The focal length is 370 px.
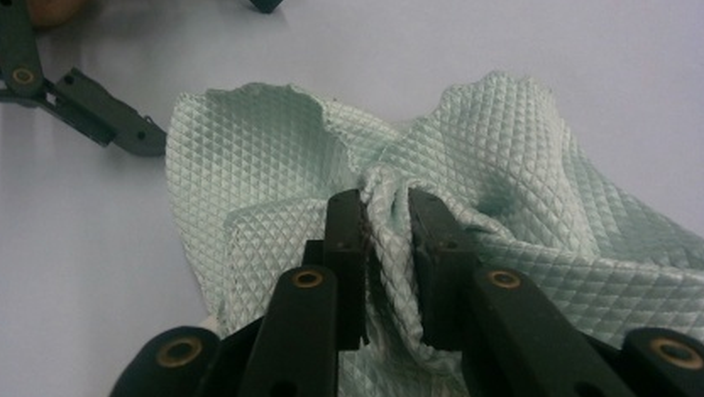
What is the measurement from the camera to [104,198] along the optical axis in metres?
0.15

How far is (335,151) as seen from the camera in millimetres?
113

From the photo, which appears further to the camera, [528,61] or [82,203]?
[528,61]

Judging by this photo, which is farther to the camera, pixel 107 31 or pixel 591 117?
pixel 107 31

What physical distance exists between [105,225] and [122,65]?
87mm

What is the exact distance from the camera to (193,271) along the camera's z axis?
0.12 meters

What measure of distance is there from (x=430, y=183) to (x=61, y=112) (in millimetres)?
129

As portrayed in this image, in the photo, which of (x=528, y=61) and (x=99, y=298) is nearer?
(x=99, y=298)

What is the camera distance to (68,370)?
0.392 feet

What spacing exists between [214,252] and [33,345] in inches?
2.98

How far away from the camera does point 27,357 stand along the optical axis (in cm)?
12.2

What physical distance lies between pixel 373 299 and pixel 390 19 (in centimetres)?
15.2

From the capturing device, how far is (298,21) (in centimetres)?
18.7

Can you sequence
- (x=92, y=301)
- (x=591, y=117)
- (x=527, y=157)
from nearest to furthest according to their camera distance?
(x=527, y=157) < (x=92, y=301) < (x=591, y=117)

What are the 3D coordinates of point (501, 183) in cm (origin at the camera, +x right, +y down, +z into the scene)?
(4.1, -0.4, 10.1)

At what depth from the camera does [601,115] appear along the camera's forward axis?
0.15 m

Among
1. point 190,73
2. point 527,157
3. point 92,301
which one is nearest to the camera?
point 527,157

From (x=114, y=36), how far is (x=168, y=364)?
20.0 cm

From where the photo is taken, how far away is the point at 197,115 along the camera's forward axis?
11.5cm

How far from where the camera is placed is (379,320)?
0.09 m

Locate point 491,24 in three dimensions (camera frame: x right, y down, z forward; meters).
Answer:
(0.069, -0.086, 0.180)

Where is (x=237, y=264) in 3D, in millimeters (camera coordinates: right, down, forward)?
(-31, 18, 99)

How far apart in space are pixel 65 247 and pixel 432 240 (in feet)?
0.47
